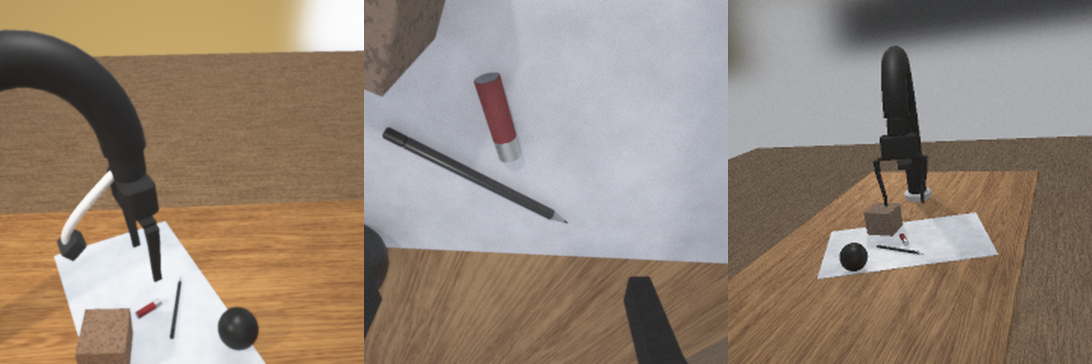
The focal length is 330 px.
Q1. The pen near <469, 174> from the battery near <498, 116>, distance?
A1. ~2.0 inches

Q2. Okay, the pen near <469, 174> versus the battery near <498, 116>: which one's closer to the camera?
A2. the battery

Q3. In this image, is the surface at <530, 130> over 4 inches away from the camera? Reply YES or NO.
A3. YES

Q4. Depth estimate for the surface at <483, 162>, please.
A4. ~8.5 inches

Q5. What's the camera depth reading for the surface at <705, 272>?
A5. ~11.2 inches

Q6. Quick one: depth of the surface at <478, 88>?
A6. ~6.6 inches

